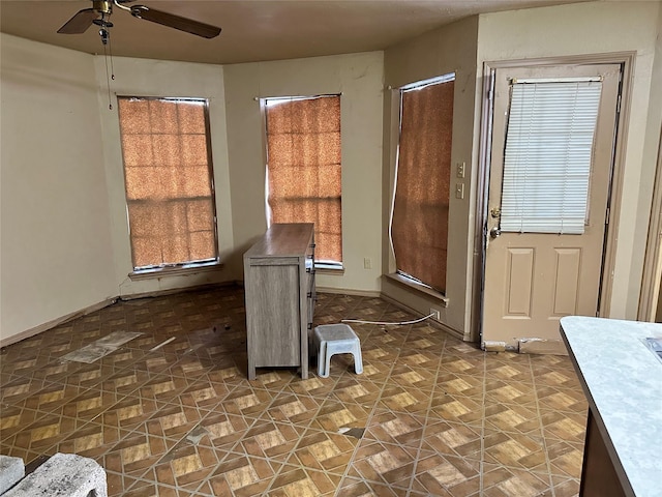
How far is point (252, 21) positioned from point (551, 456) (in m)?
3.43

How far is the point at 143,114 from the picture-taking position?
4.65m

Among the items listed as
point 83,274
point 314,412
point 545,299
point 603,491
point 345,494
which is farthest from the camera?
point 83,274

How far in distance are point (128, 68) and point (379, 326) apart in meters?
3.59

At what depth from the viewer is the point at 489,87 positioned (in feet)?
10.4

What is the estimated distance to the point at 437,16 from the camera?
3.27 m

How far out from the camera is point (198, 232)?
5.09 meters

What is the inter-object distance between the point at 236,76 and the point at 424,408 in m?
3.93

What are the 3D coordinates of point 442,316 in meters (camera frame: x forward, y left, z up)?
(3.85, -0.97, -0.59)

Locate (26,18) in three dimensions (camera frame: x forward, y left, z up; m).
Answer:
(3.17, 2.20, 1.66)

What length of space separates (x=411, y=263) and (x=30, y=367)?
129 inches

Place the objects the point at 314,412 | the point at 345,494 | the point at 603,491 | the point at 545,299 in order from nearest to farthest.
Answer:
1. the point at 603,491
2. the point at 345,494
3. the point at 314,412
4. the point at 545,299

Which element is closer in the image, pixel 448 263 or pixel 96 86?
pixel 448 263

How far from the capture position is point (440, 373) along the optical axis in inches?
121

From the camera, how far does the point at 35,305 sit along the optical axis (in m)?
3.87

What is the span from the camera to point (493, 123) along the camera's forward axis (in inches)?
126

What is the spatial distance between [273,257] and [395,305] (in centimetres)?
201

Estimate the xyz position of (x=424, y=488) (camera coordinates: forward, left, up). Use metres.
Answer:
(2.00, -0.43, -1.09)

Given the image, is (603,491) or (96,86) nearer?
(603,491)

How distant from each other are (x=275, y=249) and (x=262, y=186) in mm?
2127

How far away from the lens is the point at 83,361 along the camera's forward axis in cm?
334

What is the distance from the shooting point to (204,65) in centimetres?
478
